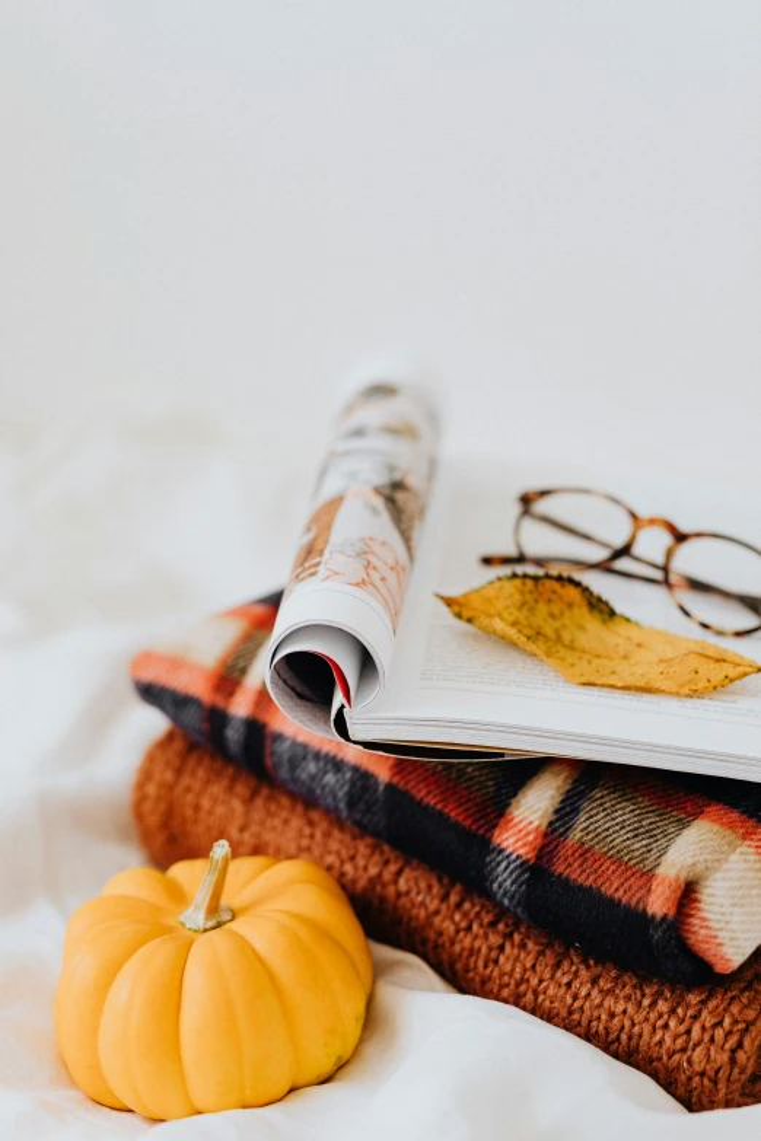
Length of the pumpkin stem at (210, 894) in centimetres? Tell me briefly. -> Looks like 3.3 cm.
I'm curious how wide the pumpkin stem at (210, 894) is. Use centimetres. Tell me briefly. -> I'd put it at 1.3 cm.
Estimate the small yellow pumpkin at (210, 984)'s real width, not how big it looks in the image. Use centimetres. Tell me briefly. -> Somewhere near 10.8 cm.
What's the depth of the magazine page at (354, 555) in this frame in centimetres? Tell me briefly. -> Estimated at 63.7 cm.
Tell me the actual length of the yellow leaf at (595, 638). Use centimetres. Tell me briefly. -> Probably 12.1 cm.
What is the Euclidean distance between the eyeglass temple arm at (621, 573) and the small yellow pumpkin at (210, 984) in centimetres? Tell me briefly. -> Roughly 25.3 cm in a straight line.
